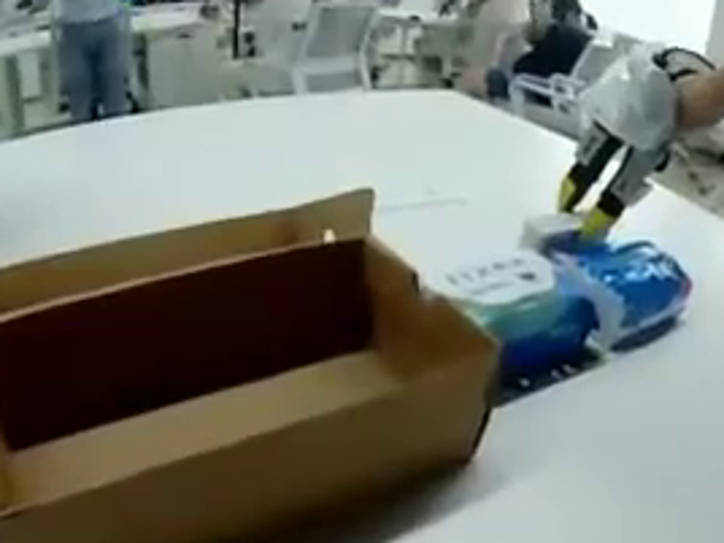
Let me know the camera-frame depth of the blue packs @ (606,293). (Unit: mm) 470 mm
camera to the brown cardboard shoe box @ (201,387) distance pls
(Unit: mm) 393 mm
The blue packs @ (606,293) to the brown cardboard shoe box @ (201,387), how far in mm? 345 mm
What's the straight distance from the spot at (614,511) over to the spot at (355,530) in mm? 170 mm
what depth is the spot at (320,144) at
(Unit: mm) 903 mm
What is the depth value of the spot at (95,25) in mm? 2365 mm
